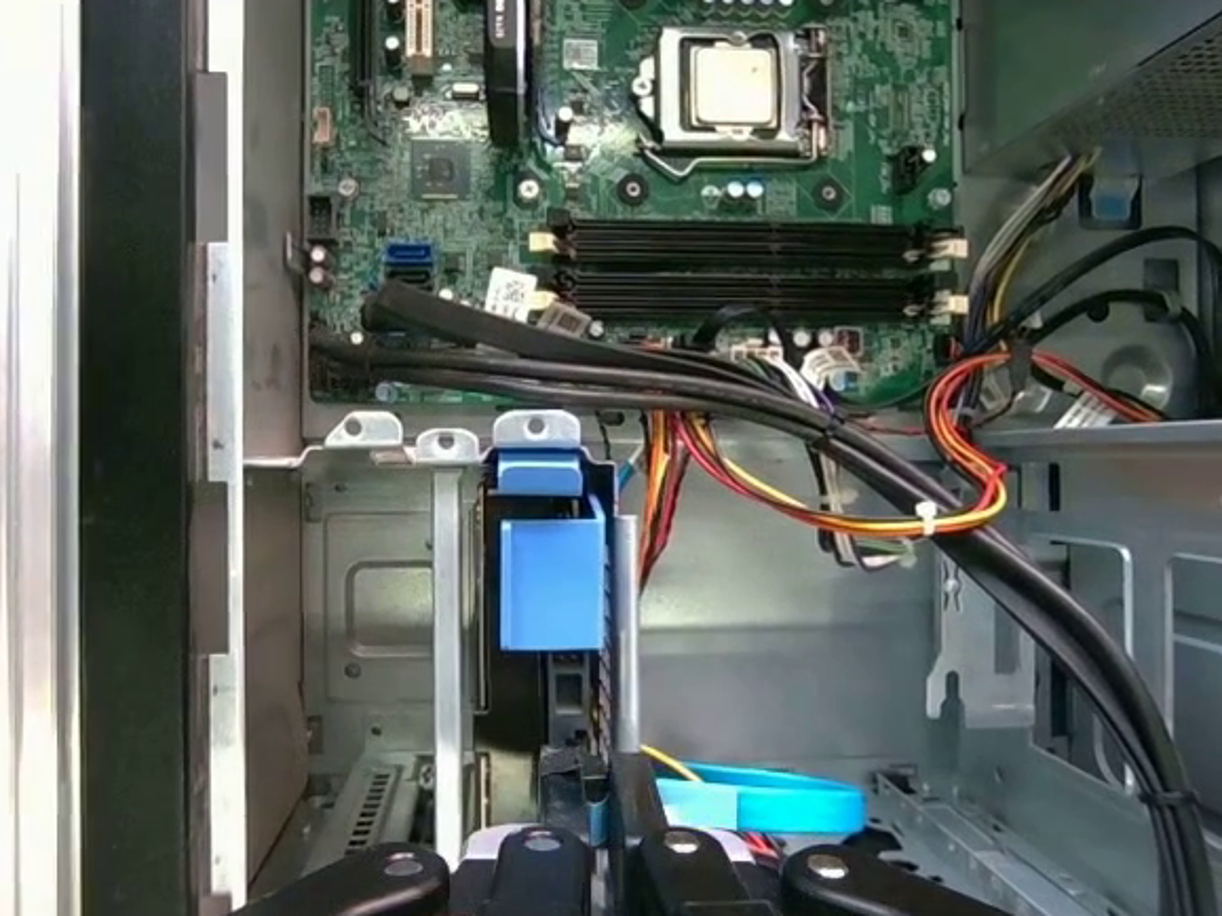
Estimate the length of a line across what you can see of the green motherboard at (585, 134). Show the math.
Physical size ~ 24.4 cm
Edges: (309, 134), (950, 134)
Size in the image = 950 - 309 = 641 px
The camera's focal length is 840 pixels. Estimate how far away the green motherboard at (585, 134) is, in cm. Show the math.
Distance from the camera = focal length * physical size / size in the image = 840 * 24.4 / 641 = 32.0 cm
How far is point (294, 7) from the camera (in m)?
0.297
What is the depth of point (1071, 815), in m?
0.258
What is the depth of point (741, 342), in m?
0.305
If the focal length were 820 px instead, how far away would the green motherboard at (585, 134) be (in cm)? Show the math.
Distance from the camera = focal length * physical size / size in the image = 820 * 24.4 / 641 = 31.2 cm
